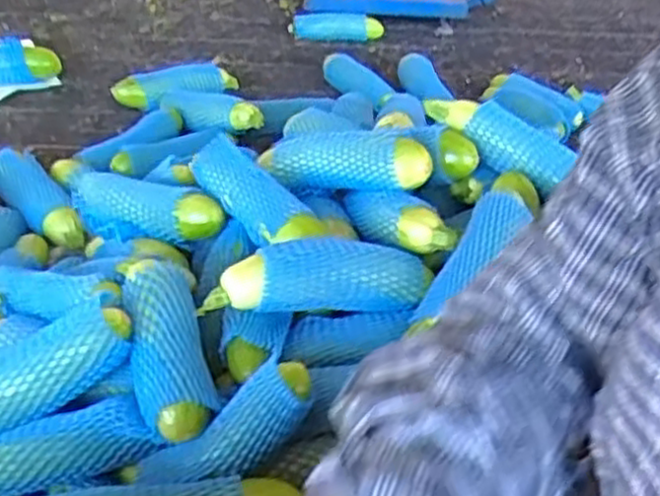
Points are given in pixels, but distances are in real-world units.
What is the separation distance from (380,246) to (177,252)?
247 millimetres

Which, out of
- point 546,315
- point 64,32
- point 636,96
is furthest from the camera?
point 64,32

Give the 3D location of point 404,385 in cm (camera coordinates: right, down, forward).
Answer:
(3.6, 6.5, 36.4)

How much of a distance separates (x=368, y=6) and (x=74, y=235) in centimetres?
112.3

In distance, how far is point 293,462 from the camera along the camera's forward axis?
0.722 metres

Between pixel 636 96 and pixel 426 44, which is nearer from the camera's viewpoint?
pixel 636 96

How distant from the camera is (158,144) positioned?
3.995ft

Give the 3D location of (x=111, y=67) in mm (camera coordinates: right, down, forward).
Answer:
(-453, -375, 1607)

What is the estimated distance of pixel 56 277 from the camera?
83.1 centimetres

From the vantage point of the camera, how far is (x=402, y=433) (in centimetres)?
32.8

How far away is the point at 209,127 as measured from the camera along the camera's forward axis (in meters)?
1.298

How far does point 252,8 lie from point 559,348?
176.6 centimetres

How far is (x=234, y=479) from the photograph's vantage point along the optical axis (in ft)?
2.181

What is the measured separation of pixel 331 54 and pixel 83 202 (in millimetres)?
868

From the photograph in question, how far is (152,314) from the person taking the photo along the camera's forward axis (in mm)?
727

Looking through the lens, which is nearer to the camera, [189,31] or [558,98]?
[558,98]

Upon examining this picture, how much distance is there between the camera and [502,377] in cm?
35.0

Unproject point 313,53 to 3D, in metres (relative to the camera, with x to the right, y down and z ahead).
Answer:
(-0.038, -0.438, 1.728)

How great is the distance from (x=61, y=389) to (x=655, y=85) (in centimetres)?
58.4

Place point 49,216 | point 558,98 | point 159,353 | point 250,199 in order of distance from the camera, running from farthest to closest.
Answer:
point 558,98
point 49,216
point 250,199
point 159,353

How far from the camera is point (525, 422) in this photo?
0.348 m

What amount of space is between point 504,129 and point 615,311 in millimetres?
639

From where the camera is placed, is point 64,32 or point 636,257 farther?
point 64,32
